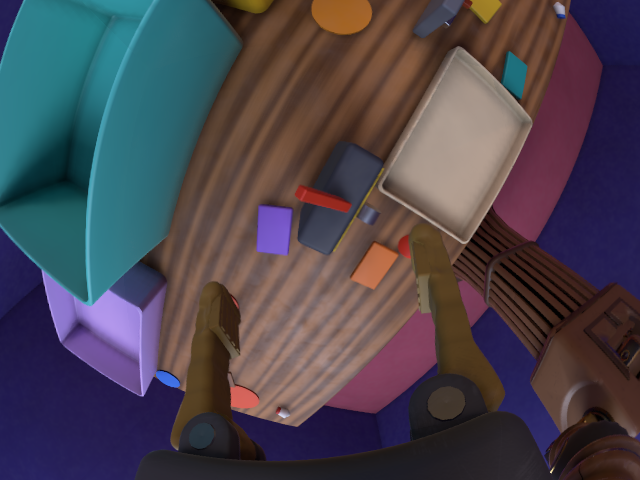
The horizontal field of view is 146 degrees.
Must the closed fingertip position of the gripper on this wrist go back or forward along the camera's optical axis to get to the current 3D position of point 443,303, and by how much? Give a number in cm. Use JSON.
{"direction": "back", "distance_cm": 5.8}

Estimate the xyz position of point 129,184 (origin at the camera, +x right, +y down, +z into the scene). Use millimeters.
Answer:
(-224, -65, 231)

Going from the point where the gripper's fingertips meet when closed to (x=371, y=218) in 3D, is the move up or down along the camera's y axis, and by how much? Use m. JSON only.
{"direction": "up", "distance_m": 0.047}

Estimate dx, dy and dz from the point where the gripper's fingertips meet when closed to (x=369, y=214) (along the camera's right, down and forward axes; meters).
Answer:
(0.064, -0.052, 0.182)

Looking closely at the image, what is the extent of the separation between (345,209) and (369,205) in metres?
0.054

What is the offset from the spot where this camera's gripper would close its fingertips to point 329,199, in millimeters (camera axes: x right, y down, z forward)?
(11, -62, 128)

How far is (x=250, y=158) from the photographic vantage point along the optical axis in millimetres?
394

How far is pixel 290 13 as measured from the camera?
0.293 meters

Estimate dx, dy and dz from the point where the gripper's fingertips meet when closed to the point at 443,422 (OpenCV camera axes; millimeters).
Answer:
(28, 20, -95)

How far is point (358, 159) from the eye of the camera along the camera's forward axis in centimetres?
27.2

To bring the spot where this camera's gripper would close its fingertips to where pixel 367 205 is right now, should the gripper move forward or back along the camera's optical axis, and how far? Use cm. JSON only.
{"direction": "forward", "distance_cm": 18.5}

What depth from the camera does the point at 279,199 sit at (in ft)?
1.392

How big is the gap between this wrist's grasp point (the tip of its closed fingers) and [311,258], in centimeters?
33.8

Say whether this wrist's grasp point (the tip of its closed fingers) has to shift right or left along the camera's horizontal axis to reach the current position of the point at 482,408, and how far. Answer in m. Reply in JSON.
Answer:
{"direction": "right", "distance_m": 0.037}

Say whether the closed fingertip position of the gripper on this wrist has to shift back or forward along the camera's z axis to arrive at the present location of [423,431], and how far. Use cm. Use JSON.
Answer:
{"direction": "back", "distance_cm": 9.5}

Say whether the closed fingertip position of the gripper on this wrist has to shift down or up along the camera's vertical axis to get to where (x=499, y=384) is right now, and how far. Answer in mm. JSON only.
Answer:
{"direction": "down", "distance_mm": 16}

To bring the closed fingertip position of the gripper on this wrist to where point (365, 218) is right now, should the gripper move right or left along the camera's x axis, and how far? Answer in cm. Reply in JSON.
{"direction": "right", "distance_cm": 6.0}

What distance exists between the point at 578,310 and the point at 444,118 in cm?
56.4

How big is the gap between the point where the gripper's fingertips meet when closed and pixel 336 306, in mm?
405

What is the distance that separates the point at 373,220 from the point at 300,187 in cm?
12.5
